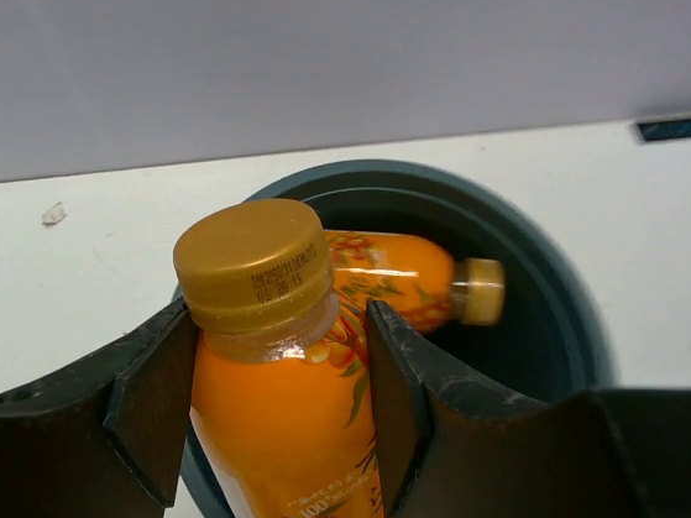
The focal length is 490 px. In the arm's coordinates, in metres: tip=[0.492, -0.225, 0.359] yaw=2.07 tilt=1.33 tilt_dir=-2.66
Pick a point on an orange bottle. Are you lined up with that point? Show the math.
Orange bottle: at (281, 404)
Where the gripper would land, going straight down: (283, 310)
Gap right in the image ≈ -0.001 m
Gap up in the image ≈ -0.031 m
Image right, in the arm's axes = (cos(yaw), sin(yaw)) = (cos(2.07), sin(2.07)) = (-0.479, 0.878)
Image up, in the arm's axes = (-sin(yaw), cos(yaw)) = (-0.878, -0.479)
Move = gap right · image right + gap up · image up = -0.001 · (-0.479, 0.878) + (-0.031) · (-0.878, -0.479) = (0.028, 0.014) m
New position = tip + move = (0.492, -0.225) + (0.028, 0.014) = (0.520, -0.211) m
Length of the move = √(0.028² + 0.014²) = 0.031 m
Lined up (within 0.02 m)? 0.031 ≥ 0.02, so no
